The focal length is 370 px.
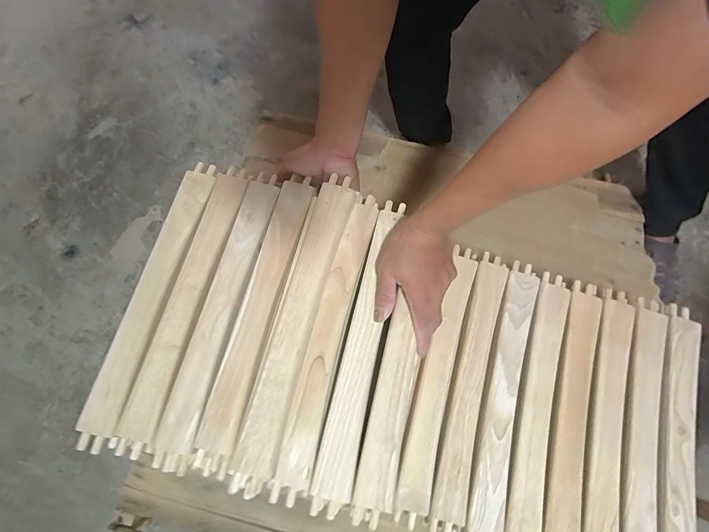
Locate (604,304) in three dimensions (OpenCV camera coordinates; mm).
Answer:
(389, 59, 577)

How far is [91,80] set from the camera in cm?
106.5

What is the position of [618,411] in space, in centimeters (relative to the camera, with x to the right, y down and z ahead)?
(37.7, 20.7, 53.1)

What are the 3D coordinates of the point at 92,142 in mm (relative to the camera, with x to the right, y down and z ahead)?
(-707, -332, 1002)

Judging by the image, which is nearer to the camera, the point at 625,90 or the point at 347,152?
the point at 625,90

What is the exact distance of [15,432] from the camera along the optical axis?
0.776m

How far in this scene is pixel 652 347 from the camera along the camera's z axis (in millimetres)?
557

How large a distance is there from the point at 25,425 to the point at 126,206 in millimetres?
525

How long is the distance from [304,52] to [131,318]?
0.894 meters

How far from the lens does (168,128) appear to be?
3.334 ft

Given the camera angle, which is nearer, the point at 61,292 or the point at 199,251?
the point at 199,251

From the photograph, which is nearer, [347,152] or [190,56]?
[347,152]

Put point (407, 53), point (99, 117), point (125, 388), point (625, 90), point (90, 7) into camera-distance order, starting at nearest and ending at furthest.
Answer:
point (625, 90)
point (125, 388)
point (407, 53)
point (99, 117)
point (90, 7)

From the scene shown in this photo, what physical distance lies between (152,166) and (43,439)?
0.663 m

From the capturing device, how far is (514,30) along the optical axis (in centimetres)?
113.0

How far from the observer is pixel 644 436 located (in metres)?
0.519

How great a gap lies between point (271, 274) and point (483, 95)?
0.846 m

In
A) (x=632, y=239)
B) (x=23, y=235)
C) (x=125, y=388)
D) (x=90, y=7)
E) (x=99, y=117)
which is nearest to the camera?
(x=125, y=388)

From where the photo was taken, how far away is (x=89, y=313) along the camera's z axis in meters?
0.844

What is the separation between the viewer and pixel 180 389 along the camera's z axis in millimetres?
464

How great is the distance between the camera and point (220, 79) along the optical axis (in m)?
1.055

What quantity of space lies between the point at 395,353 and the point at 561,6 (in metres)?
1.284

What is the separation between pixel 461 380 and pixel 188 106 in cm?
99.5
